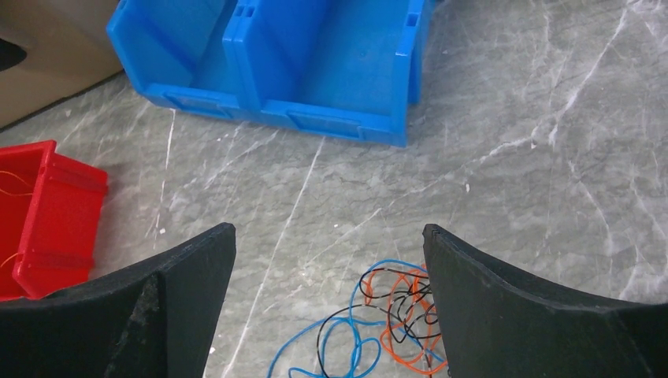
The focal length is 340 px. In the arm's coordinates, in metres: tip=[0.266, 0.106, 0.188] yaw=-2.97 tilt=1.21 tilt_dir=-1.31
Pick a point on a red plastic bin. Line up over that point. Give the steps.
Red plastic bin: pixel (52, 187)
Spot straight below the gripper: (385, 269)
Error right in the picture ≈ -0.332 m
Error up in the picture ≈ 0.085 m
Picture right, in the arm's axes = (cos(yaw), sin(yaw)) = (cos(-2.97), sin(-2.97)) = (-0.985, -0.171)
Picture up, in the arm's axes = (-sin(yaw), cos(yaw)) = (0.171, -0.985)
Move = error right * picture right + error up * picture up = -0.332 * (-0.985, -0.171) + 0.085 * (0.171, -0.985) = (0.342, -0.027) m
Target = tip + move = (0.266, 0.106) + (0.342, -0.027) = (0.608, 0.079) m
Distance to move = sqrt(0.342^2 + (-0.027)^2) = 0.343 m
Lined up before the move (within 0.02 m)? 0.343 >= 0.02, so no
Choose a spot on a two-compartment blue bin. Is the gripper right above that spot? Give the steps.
Two-compartment blue bin: pixel (302, 64)
Spot straight below the gripper: (385, 269)
Error right in the picture ≈ -0.081 m
Error up in the picture ≈ 0.228 m
Picture right, in the arm's axes = (cos(yaw), sin(yaw)) = (cos(-2.97), sin(-2.97)) = (-0.985, -0.171)
Picture up, in the arm's axes = (-sin(yaw), cos(yaw)) = (0.171, -0.985)
Move = error right * picture right + error up * picture up = -0.081 * (-0.985, -0.171) + 0.228 * (0.171, -0.985) = (0.119, -0.211) m
Target = tip + move = (0.266, 0.106) + (0.119, -0.211) = (0.385, -0.105) m
Distance to move = sqrt(0.119^2 + (-0.211)^2) = 0.242 m
Lined up (within 0.02 m)? 0.242 >= 0.02, so no
